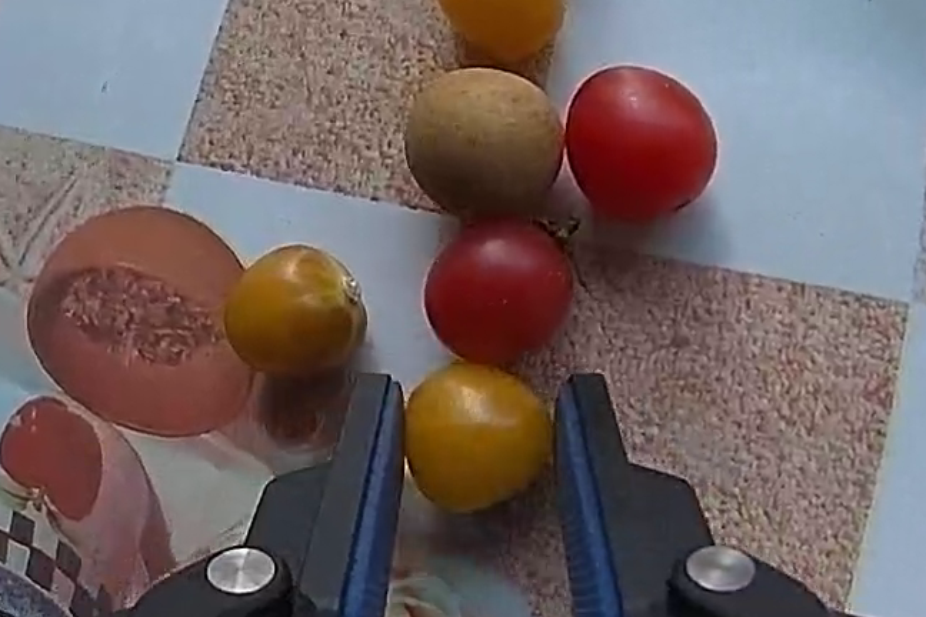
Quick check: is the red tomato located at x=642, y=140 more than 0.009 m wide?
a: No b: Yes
b
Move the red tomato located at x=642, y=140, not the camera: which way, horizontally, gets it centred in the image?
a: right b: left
b
